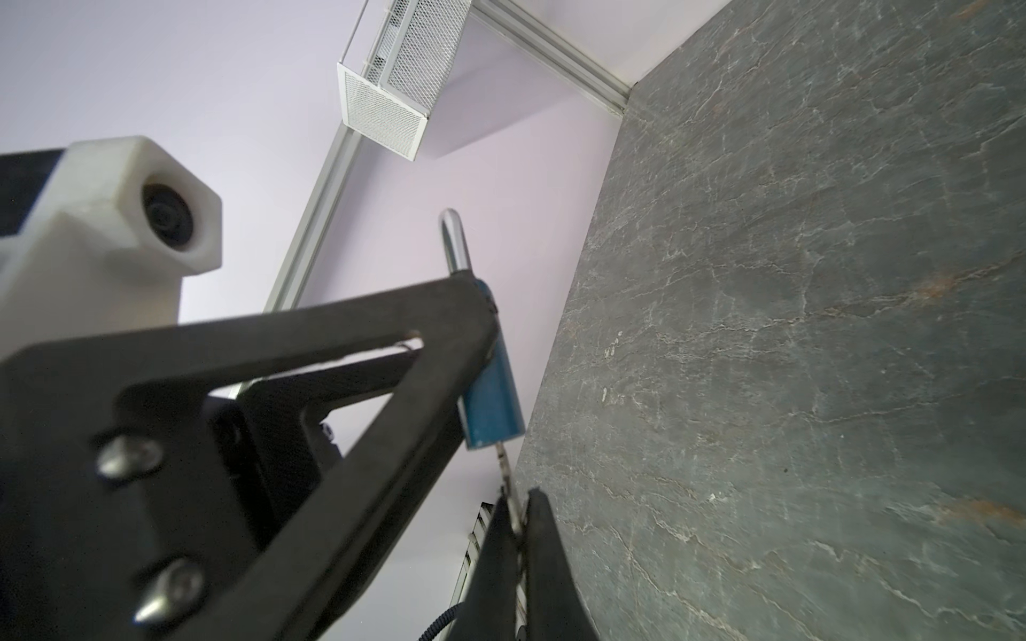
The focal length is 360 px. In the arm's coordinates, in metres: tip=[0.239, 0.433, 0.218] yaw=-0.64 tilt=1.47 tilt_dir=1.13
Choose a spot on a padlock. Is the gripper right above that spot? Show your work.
Padlock: pixel (495, 399)
Going straight down, the gripper lands at: (514, 514)
Error right in the image ≈ 0.029 m (as if seen from straight overhead; perspective puts the point's pixel left of the landing spot)
Error up in the image ≈ 0.008 m
Image right, in the arm's axes = (cos(yaw), sin(yaw)) = (cos(-0.64), sin(-0.64)) = (0.802, -0.597)
Image up, in the arm's axes = (-sin(yaw), cos(yaw)) = (0.597, 0.802)
Move = error right × image right + error up × image up = 0.029 × (0.802, -0.597) + 0.008 × (0.597, 0.802) = (0.028, -0.011) m
Target = tip + move = (0.239, 0.433) + (0.028, -0.011) = (0.267, 0.422) m
Distance to move = √(0.028² + (-0.011)²) = 0.030 m
Lined up (within 0.02 m)? 0.030 ≥ 0.02, so no
